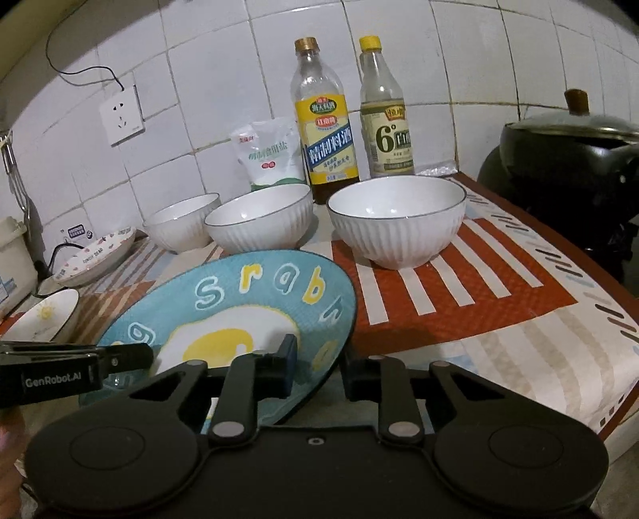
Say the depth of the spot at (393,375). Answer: 82 mm, roughly.
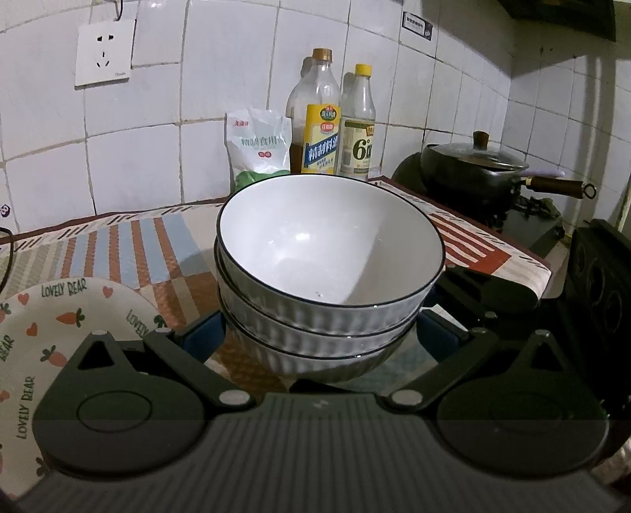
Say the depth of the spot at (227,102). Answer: 416 mm, roughly.
